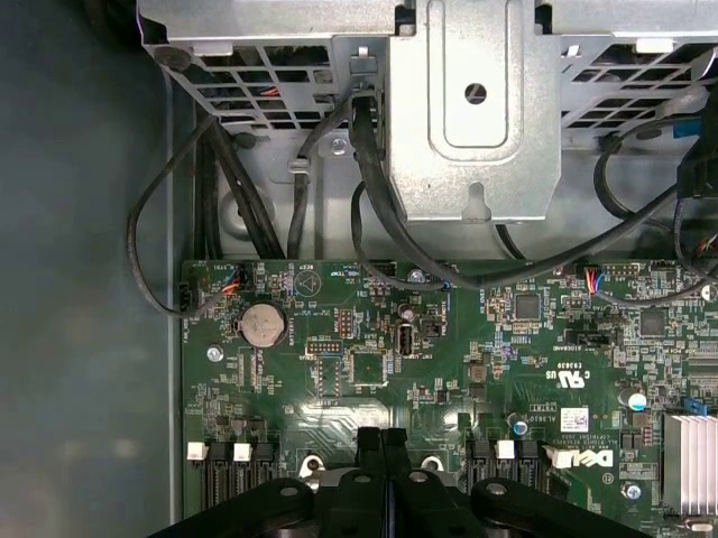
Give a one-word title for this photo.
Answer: Electronics
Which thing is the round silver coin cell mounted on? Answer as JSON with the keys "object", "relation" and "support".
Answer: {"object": "round silver coin cell", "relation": "on", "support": "green circuit board"}
Is it point column 111, row 504 or the green board located at column 370, row 370 that's closer to the camera?
Answer: Closer: point column 111, row 504
How far back from the lens is point column 58, row 57?
Answer: The camera is 12.9 cm from point column 58, row 57.
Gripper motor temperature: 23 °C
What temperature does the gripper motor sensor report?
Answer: 23 °C
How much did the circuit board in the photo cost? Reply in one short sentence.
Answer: The photo can't tell me what the circuit board cost.
So how far away from us is point column 557, row 48 in this picture?
Answer: 12.5 cm.
Under 40 cm from the camera, point column 665, row 315? (Y/N)
Answer: Y
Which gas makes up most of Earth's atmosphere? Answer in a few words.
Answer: Nitrogen gas
